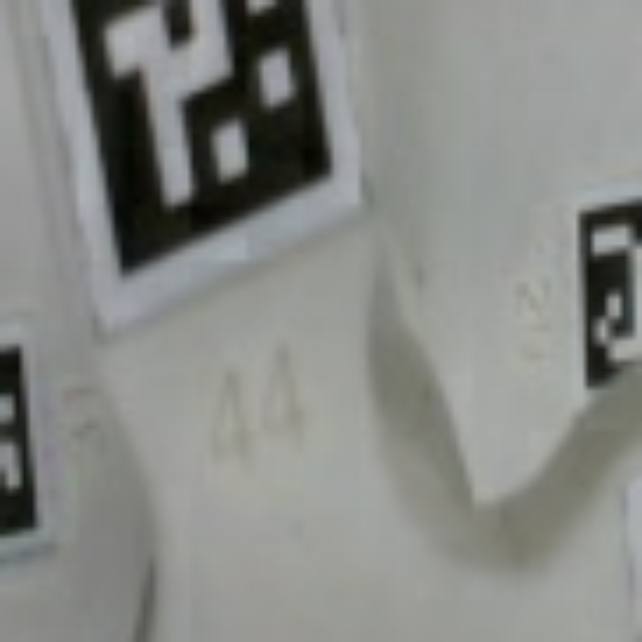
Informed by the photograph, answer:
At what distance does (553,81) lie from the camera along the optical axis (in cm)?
20.8

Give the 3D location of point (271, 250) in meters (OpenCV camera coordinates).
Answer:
(-0.004, -0.004, 0.102)

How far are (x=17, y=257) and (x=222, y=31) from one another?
12.0cm

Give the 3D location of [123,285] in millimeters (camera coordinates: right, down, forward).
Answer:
(-18, -2, 102)

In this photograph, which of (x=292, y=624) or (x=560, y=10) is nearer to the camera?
(x=292, y=624)

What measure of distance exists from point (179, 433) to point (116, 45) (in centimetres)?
2.0

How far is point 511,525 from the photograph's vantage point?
113mm

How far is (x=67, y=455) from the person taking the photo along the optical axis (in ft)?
0.70

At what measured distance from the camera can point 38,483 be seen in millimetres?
215

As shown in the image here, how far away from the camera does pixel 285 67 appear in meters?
0.10

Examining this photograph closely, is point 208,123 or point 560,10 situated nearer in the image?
point 208,123

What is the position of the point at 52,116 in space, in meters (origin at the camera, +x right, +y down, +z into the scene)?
(-0.023, -0.010, 0.100)

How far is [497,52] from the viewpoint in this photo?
20.7 cm

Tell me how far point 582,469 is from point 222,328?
37 mm

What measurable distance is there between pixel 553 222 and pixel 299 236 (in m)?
0.12

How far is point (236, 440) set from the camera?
0.341ft

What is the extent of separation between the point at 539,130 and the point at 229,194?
4.73 inches

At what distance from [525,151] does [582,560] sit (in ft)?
0.36

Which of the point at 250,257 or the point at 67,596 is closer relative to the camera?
the point at 250,257

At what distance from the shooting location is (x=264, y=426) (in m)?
0.10

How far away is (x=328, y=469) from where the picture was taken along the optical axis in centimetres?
10.4
